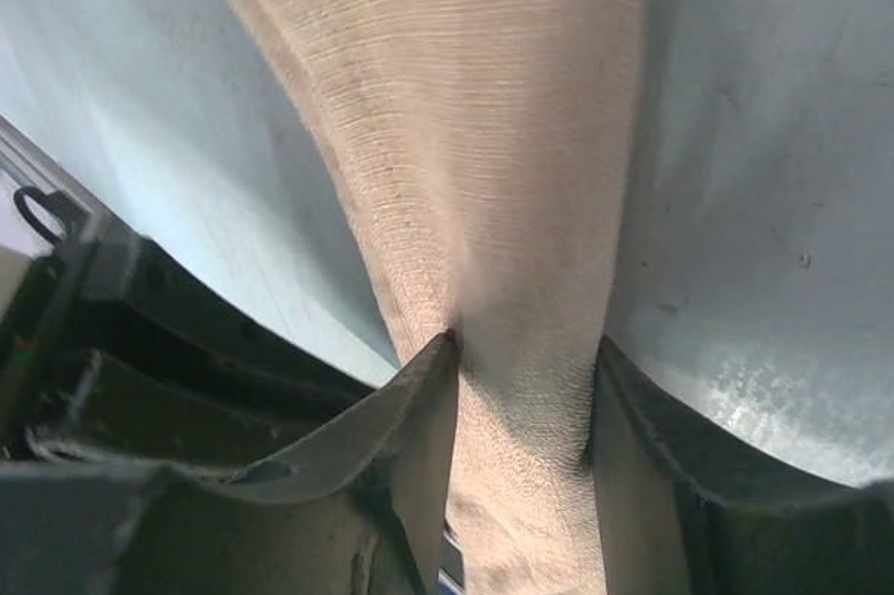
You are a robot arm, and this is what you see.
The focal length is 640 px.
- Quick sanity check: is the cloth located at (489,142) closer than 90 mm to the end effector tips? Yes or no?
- Yes.
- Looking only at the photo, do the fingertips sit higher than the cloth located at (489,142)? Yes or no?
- No.
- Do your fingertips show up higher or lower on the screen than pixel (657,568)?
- Higher.
